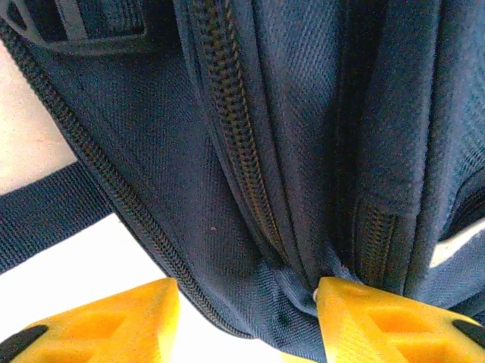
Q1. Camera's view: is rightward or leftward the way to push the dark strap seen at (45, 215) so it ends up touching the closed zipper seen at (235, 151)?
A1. rightward

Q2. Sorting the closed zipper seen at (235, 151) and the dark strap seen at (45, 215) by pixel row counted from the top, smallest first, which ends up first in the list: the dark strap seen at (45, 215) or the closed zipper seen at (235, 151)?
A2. the closed zipper

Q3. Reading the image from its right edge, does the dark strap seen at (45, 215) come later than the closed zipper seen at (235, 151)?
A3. yes

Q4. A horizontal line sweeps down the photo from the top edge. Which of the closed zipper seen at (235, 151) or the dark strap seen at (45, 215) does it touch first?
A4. the closed zipper

